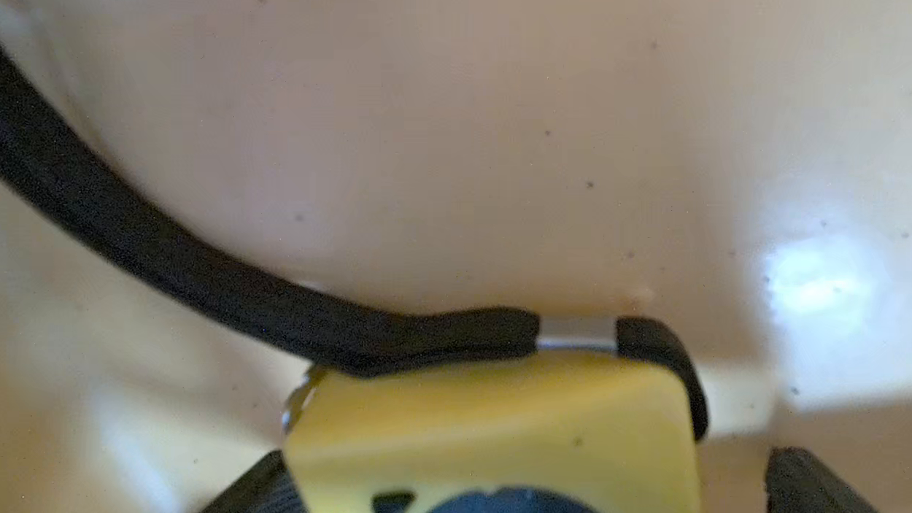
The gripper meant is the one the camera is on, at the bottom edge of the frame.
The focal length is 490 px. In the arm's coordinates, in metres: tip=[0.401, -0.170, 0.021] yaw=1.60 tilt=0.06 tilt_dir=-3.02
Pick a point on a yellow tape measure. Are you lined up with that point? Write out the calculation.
Yellow tape measure: at (502, 508)
Going straight down, the gripper lands at: (524, 485)
Gap right in the picture ≈ -0.004 m
Gap up in the picture ≈ 0.015 m, ignoring height (the point only appears below the landing spot because of the viewpoint)
Picture right, in the arm's axes = (cos(yaw), sin(yaw)) = (cos(1.60), sin(1.60)) = (-0.029, 1.000)
Picture up, in the arm's axes = (-sin(yaw), cos(yaw)) = (-1.000, -0.029)
Move = gap right × picture right + gap up × picture up = -0.004 × (-0.029, 1.000) + 0.015 × (-1.000, -0.029) = (-0.015, -0.004) m
Target = tip + move = (0.401, -0.170) + (-0.015, -0.004) = (0.386, -0.174) m
Distance to move = √((-0.015)² + (-0.004)²) = 0.016 m
Lined up (within 0.02 m)? 0.016 < 0.02, so yes
